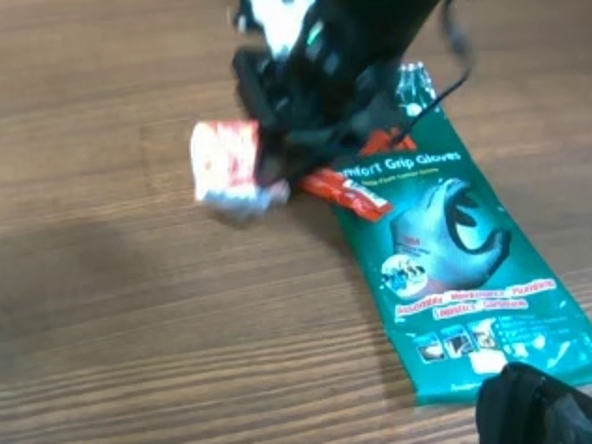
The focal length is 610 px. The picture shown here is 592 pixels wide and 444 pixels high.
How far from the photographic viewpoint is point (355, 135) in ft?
1.216

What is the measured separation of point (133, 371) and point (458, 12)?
54.6 cm

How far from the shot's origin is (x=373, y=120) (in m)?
0.365

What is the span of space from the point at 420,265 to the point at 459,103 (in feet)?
0.721

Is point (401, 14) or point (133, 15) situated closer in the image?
point (401, 14)

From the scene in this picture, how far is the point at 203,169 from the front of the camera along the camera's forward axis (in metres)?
0.464

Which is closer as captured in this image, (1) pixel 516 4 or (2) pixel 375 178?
(2) pixel 375 178

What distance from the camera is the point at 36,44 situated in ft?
1.893

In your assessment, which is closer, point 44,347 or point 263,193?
point 44,347

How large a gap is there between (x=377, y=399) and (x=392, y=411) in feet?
0.034

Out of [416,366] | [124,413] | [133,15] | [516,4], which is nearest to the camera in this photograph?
[124,413]

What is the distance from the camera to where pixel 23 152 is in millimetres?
477

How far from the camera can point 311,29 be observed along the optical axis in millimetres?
327

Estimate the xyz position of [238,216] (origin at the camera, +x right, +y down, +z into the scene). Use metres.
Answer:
(-0.045, -0.005, 0.462)

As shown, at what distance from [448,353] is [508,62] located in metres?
0.373

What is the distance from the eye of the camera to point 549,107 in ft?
1.975

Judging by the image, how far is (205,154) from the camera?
476 mm

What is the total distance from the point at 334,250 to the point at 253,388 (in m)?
0.124

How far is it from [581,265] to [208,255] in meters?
0.271

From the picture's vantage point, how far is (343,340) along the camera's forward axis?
0.407 metres

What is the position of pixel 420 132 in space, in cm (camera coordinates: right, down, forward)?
(10.3, -7.7, 53.0)

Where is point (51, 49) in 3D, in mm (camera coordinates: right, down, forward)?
(-246, -174, 575)

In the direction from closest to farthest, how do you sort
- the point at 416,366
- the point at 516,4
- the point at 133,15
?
the point at 416,366 < the point at 133,15 < the point at 516,4
